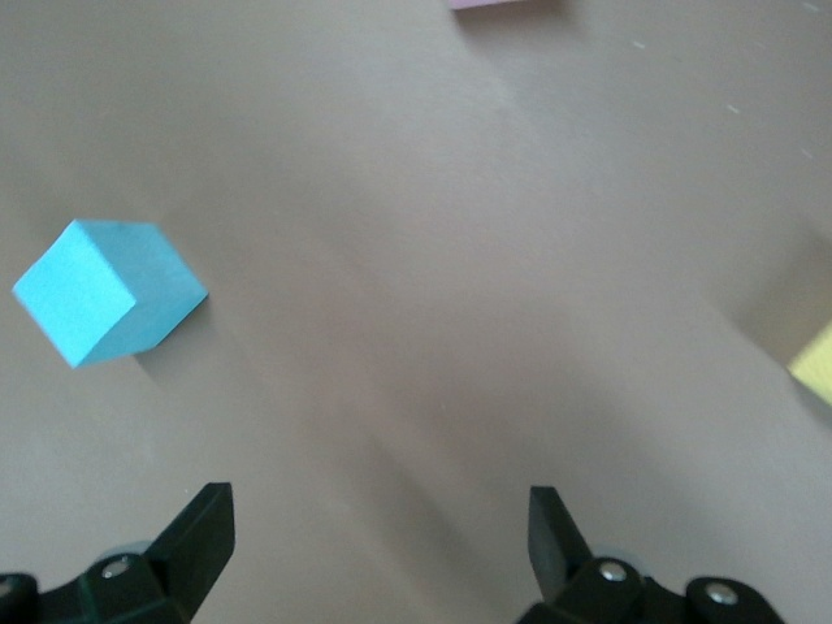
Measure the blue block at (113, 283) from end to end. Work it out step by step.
Actual span ≈ 8.8 cm
Opposite edges: (48, 335), (168, 240)
Apparent span = √((168 − 48)² + (335 − 240)²) = 153 px
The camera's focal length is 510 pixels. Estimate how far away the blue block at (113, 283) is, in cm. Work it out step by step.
Depth = focal length × actual span / apparent span = 510 × 8.8 / 153 = 29.3 cm
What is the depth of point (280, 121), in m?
0.30
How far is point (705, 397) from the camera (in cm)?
27.3
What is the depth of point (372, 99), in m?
0.29
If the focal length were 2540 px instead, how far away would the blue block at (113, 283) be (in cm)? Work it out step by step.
Depth = focal length × actual span / apparent span = 2540 × 8.8 / 153 = 146.1 cm
